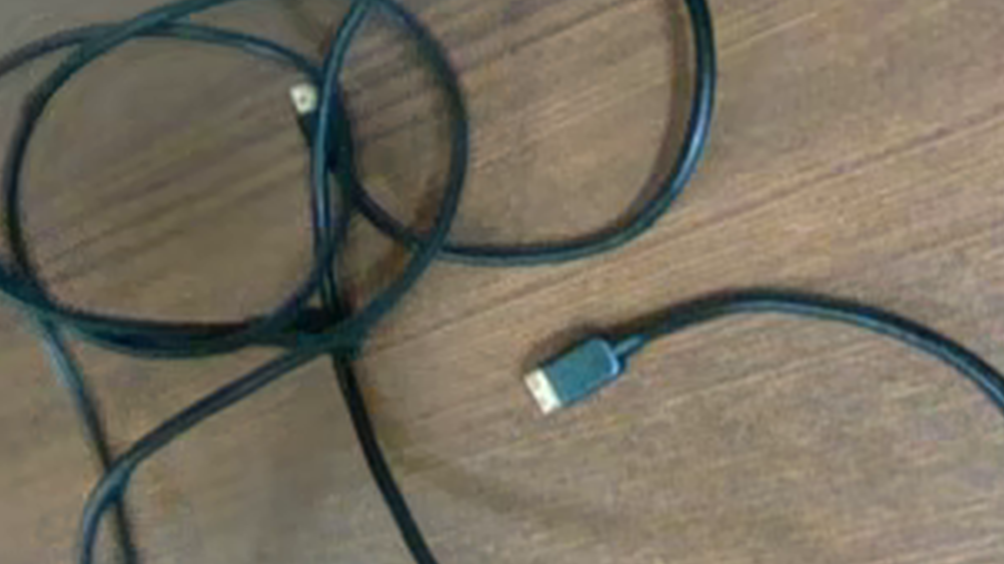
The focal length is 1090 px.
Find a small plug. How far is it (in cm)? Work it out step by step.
Position in the image: (585, 365)
Endpoints: (536, 398), (616, 349)
Size in the image = √((616 - 536)² + (398 - 349)²) = 94 px
Actual size ≈ 2.8 cm
Depth = focal length × actual size / size in the image = 1090 × 2.8 / 94 = 32.5 cm
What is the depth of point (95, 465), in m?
0.415
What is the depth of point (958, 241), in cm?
27.7
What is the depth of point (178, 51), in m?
0.418
